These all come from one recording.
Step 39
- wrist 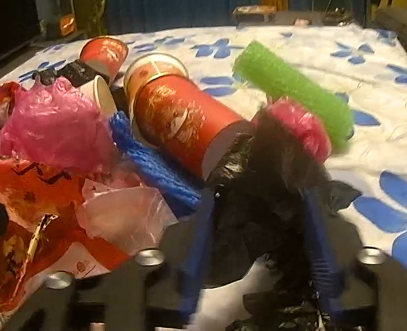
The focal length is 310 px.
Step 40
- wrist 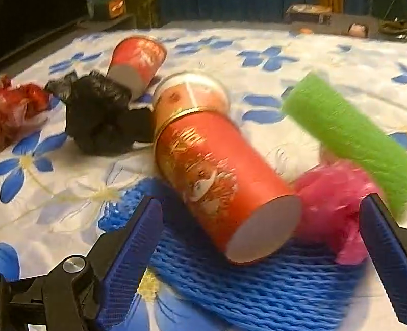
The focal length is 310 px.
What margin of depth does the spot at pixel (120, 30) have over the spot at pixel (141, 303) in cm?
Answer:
Approximately 184 cm.
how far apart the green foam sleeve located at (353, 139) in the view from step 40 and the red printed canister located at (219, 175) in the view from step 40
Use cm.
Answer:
Somewhere around 9 cm.
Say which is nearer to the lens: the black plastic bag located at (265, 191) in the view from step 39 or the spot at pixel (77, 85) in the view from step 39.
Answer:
The black plastic bag located at (265, 191) in the view from step 39 is the nearer one.
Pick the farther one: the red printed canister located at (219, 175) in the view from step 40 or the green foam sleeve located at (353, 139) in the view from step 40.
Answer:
The green foam sleeve is the farther one.
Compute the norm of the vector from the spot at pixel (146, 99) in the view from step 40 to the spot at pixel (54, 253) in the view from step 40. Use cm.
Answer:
Roughly 23 cm in a straight line.
